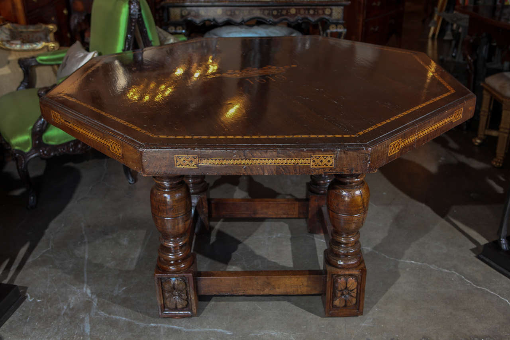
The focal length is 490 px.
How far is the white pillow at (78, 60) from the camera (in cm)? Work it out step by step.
Edge pixels: (57, 79), (96, 51)
True size ≈ 29.1 cm
Apparent size = √((96 − 57)² + (79 − 51)²) = 48 px
Depth = focal length × true size / apparent size = 490 × 29.1 / 48 = 297.1 cm
